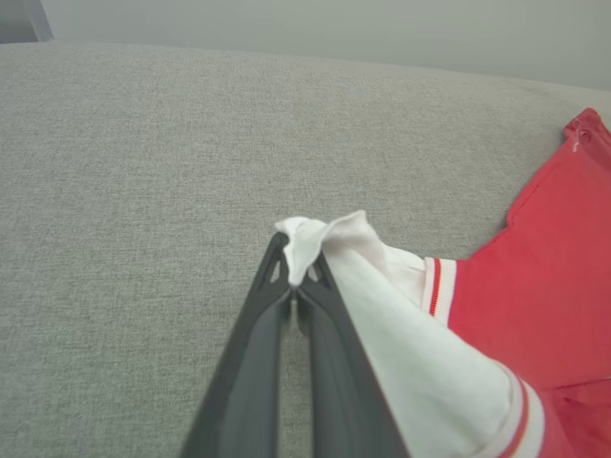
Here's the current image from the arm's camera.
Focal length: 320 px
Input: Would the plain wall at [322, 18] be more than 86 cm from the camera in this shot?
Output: Nope
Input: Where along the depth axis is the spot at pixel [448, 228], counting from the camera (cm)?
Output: 20.7 cm
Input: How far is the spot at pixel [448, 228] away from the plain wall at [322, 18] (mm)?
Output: 449 mm
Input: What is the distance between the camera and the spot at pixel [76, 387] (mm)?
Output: 119 mm
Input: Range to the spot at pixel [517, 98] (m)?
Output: 0.363 m
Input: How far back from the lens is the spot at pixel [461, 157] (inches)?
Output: 10.1 in
